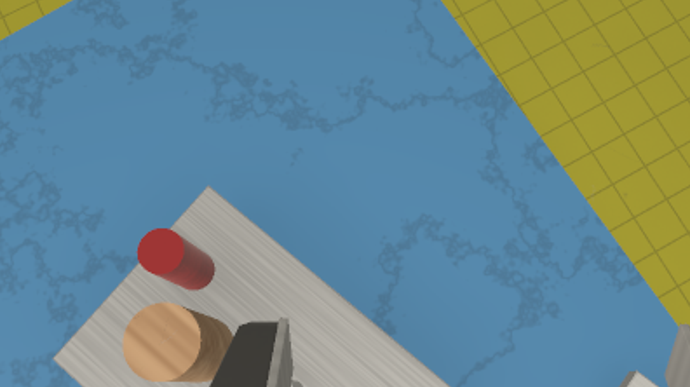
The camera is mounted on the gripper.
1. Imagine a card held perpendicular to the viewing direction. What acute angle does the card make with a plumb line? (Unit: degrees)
76
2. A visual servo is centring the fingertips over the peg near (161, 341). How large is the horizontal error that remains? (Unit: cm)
6.9
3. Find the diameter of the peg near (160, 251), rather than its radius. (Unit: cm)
1.3
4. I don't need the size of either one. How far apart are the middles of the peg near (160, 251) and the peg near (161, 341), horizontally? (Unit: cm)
2.5
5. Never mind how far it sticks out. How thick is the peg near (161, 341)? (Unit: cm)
2.0
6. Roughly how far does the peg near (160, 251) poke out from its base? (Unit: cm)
3.8
